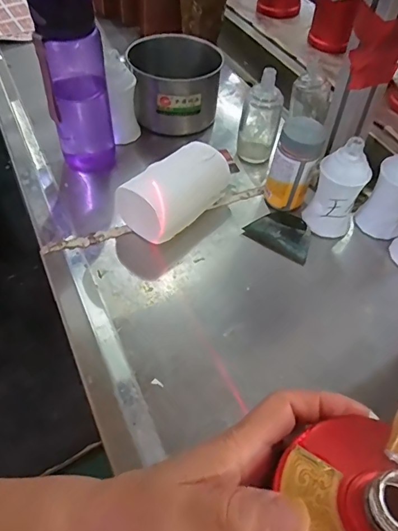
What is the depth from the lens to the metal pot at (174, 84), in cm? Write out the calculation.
Edge pixels: (174, 33), (174, 136)
Actual size parallel to the image plane: about 15.5 cm
Apparent size = 136 - 33 = 103 px
Focal length: about 420 px
Distance from the camera = focal length * actual size / apparent size = 420 * 15.5 / 103 = 63.2 cm
